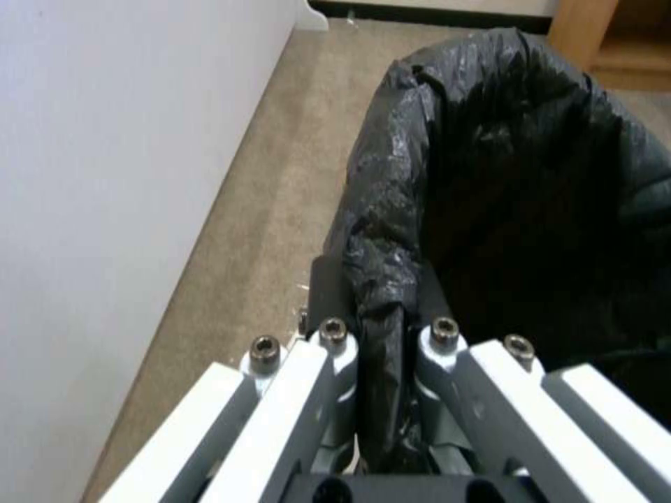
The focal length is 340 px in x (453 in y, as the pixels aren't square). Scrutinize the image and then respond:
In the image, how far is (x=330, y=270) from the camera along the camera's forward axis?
118 mm

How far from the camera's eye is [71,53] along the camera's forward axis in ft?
1.25

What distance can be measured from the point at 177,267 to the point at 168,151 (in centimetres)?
16.1

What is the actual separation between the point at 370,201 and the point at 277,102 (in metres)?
0.99

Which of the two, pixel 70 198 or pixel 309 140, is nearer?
pixel 70 198

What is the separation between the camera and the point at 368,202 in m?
0.12

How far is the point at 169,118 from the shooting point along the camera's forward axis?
57.1cm

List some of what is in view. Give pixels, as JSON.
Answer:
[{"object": "bin", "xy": [503, 175]}]

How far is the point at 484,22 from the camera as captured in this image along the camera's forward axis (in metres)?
1.36

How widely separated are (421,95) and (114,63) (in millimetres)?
463

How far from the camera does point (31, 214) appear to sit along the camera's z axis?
348 millimetres

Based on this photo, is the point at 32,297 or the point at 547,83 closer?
the point at 547,83

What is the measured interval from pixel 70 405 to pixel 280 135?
67.2cm

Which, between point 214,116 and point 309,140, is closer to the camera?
point 214,116

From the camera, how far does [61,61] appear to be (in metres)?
0.37

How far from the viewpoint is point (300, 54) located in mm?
1215

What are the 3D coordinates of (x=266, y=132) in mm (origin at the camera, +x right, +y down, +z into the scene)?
(-193, -246, 945)

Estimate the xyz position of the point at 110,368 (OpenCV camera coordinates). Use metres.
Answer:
(-0.321, 0.126, 0.477)
